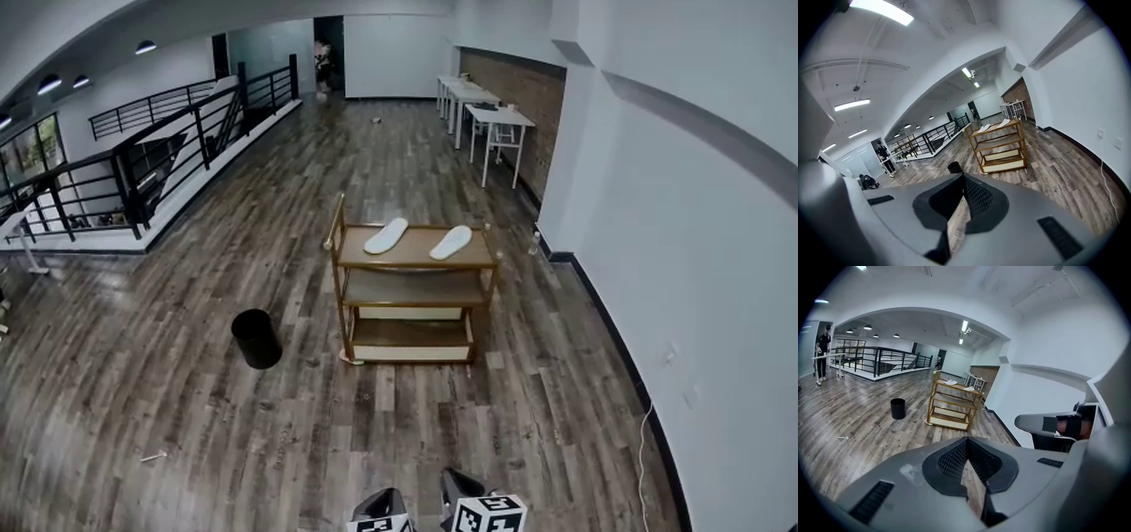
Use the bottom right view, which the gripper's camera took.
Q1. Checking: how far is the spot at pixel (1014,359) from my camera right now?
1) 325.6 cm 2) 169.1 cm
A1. 2

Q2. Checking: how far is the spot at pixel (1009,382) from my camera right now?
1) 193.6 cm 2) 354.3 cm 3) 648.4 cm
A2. 1

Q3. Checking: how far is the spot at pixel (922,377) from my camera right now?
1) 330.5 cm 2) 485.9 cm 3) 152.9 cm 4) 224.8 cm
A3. 1

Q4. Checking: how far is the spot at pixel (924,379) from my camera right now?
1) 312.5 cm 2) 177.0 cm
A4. 1

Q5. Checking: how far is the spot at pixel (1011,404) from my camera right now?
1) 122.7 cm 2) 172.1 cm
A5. 2

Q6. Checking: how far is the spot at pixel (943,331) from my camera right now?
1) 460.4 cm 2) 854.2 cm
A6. 1

